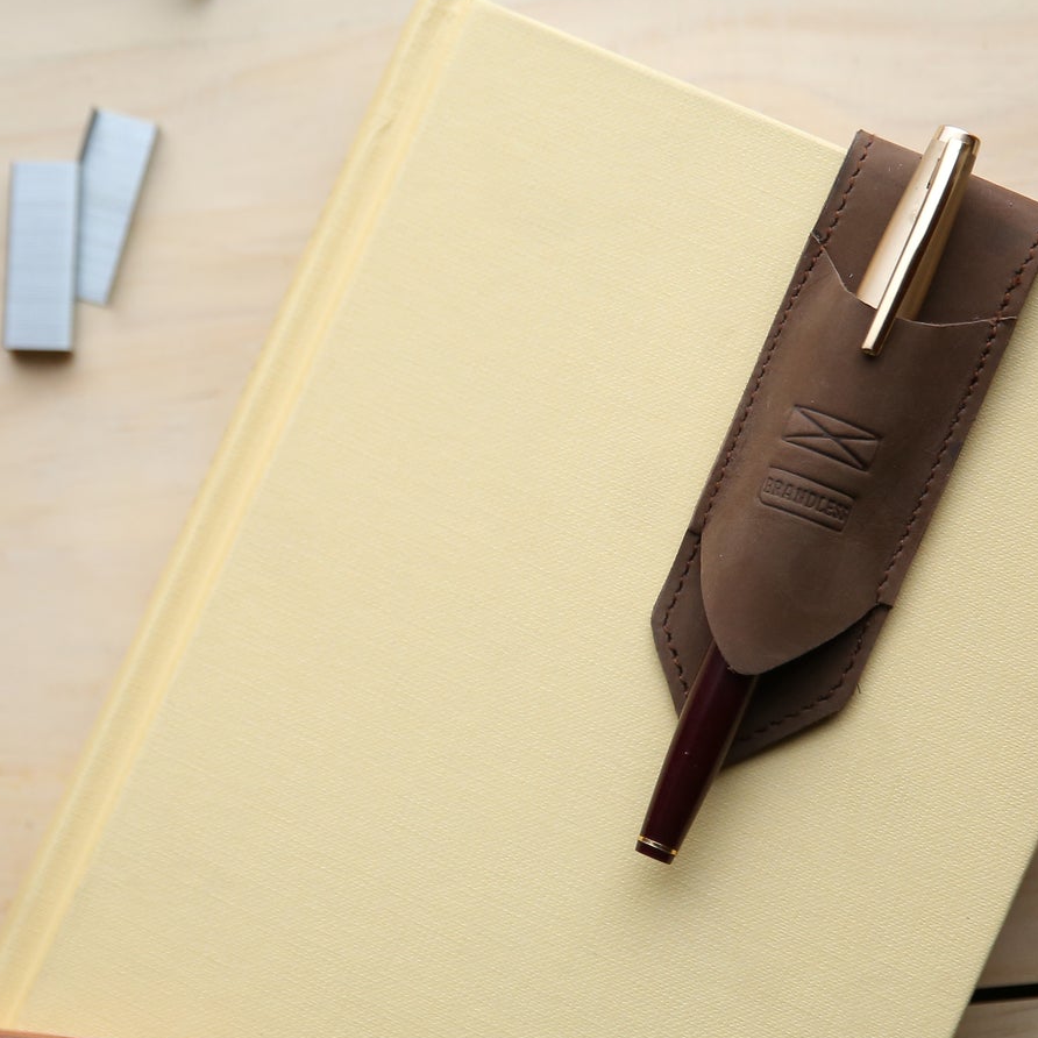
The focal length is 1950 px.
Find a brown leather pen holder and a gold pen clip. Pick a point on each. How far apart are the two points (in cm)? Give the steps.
Brown leather pen holder: pixel (839, 450), depth ≈ 31.9 cm
Gold pen clip: pixel (917, 233), depth ≈ 31.7 cm
Offset across the image ≈ 3.7 cm
Depth offset = 31.9 - 31.7 = 0.2 cm
Total distance = √(offset across the image² + depth offset²) = √(3.7² + 0.2²) = 3.7 cm
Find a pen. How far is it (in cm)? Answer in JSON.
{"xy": [887, 303], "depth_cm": 31.6}
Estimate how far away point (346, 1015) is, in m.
0.324
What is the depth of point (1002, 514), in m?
0.330
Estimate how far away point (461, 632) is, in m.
0.329
